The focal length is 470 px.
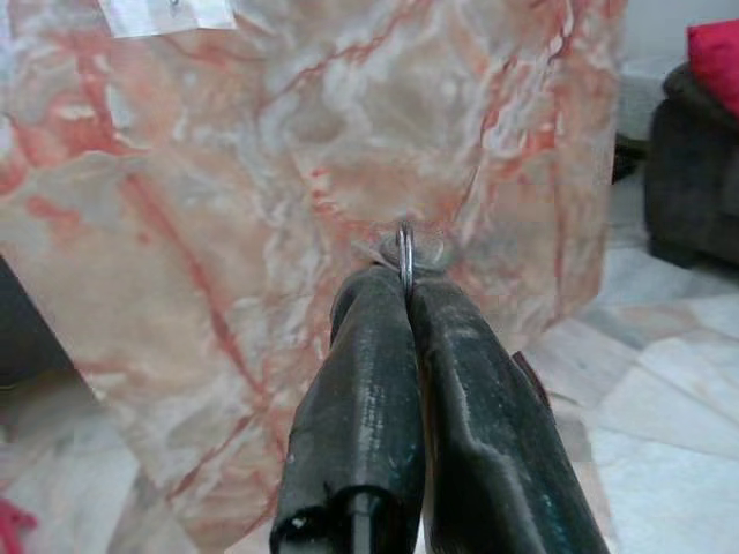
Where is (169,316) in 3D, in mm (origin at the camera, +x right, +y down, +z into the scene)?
(-200, 46, 475)

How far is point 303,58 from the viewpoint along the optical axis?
1.500 ft

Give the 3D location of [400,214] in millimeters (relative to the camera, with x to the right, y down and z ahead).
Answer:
(44, -74, 594)

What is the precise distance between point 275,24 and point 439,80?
21.2 cm

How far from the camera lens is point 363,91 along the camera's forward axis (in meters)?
0.506

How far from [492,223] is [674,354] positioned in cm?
71.7

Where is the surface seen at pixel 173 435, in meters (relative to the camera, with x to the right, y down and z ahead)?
(-0.218, 0.186, 0.528)

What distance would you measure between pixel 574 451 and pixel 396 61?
81.9cm

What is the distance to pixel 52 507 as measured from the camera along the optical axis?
998mm

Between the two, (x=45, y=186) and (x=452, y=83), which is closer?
(x=45, y=186)

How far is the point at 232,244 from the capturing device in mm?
483

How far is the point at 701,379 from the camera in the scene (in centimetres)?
102.0

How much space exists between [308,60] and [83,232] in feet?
0.867

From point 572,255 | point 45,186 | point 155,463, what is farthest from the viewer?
point 572,255

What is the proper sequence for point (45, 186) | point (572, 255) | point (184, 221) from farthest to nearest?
1. point (572, 255)
2. point (184, 221)
3. point (45, 186)

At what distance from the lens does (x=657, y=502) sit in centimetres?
83.0

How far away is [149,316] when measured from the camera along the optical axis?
1.522ft

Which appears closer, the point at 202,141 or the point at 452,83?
the point at 202,141

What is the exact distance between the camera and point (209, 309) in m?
0.496

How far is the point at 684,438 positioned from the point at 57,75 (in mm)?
1141

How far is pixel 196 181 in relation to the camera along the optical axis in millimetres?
442

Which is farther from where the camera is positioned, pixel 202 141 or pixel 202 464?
pixel 202 464

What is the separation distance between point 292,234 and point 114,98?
0.210 metres
